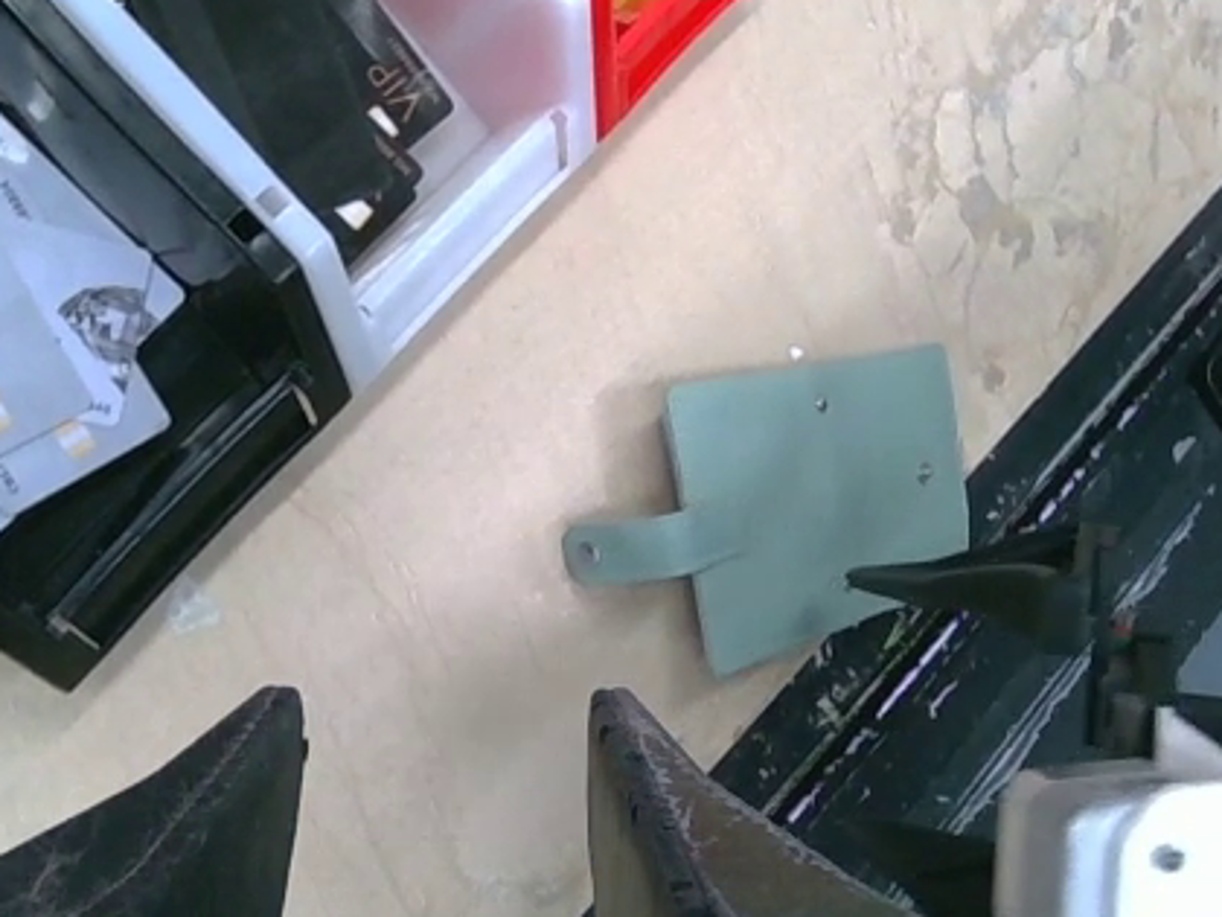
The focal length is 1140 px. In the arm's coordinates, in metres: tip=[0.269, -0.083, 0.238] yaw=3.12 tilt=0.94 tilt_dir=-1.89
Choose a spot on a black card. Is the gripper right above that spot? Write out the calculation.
Black card: at (280, 21)
Where the gripper would land: (207, 634)
Error right in the picture ≈ 0.014 m
Error up in the picture ≈ 0.188 m
Picture right, in the arm's axes = (cos(yaw), sin(yaw)) = (cos(3.12), sin(3.12)) = (-1.000, 0.022)
Picture up, in the arm's axes = (-sin(yaw), cos(yaw)) = (-0.022, -1.000)
Move = error right × picture right + error up × picture up = 0.014 × (-1.000, 0.022) + 0.188 × (-0.022, -1.000) = (-0.018, -0.188) m
Goal = tip + move = (0.269, -0.083) + (-0.018, -0.188) = (0.251, -0.271) m
Length of the move = √((-0.018)² + (-0.188)²) = 0.189 m
Lined up (within 0.02 m)? 0.189 ≥ 0.02, so no
